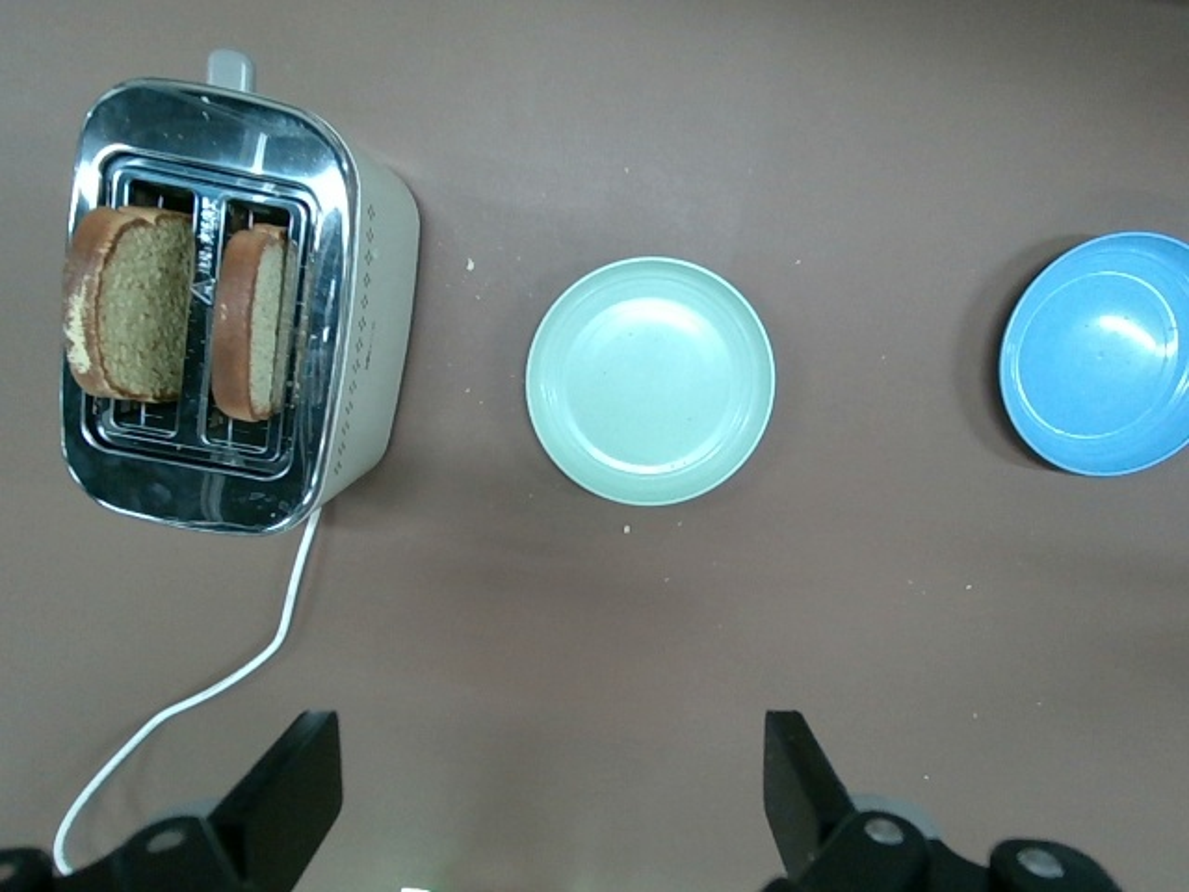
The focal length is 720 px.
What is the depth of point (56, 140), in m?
0.547
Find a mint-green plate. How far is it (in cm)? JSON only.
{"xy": [653, 383], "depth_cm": 59.2}
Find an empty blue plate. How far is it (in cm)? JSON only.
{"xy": [1102, 355], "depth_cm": 60.0}
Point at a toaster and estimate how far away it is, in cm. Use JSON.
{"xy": [372, 355], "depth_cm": 47.9}
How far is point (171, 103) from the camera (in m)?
0.378
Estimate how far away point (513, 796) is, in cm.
66.7
